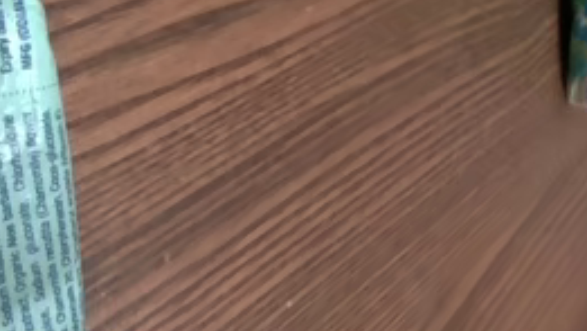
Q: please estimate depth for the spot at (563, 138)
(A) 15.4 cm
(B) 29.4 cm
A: B
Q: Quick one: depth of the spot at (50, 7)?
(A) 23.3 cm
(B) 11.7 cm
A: B
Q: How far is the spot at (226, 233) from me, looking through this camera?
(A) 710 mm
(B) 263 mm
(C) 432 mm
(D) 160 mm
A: D
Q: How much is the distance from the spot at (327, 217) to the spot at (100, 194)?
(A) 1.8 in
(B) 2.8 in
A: B
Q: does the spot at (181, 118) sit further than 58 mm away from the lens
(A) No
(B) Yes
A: B
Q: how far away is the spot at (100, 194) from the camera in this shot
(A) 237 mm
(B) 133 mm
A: B
